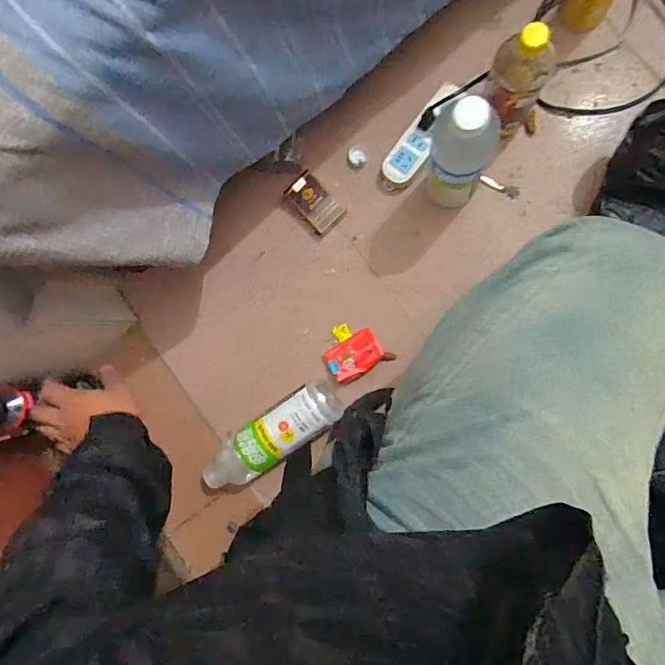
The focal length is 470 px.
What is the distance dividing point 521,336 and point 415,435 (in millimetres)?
122

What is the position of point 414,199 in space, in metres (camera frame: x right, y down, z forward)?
(0.128, -0.208, 0.732)

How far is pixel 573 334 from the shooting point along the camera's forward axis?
36.8 cm

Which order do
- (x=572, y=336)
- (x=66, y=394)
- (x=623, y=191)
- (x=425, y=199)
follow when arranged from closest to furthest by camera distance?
(x=572, y=336) → (x=66, y=394) → (x=623, y=191) → (x=425, y=199)

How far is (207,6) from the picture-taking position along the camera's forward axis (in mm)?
396

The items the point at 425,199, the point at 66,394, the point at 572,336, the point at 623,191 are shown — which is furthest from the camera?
the point at 425,199

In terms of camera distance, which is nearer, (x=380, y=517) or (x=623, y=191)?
(x=380, y=517)

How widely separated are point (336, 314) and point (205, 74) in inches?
15.80

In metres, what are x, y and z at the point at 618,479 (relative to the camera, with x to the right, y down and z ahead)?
(0.222, 0.114, 0.363)

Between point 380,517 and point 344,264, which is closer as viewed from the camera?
point 380,517

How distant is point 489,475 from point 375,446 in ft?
0.343

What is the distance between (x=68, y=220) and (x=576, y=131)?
68.3 cm

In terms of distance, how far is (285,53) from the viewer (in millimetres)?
504

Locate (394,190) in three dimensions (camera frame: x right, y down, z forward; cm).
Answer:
(9.7, -22.4, 73.5)

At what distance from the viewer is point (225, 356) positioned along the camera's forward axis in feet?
2.619

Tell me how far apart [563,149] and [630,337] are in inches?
17.24

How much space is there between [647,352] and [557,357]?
2.78 inches

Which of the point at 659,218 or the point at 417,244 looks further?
the point at 417,244

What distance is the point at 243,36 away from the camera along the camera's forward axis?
0.449 metres

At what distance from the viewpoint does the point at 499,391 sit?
37.3cm

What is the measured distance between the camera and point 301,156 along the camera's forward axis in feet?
2.371

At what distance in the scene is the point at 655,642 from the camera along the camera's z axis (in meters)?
0.362

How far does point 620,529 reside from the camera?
0.364m
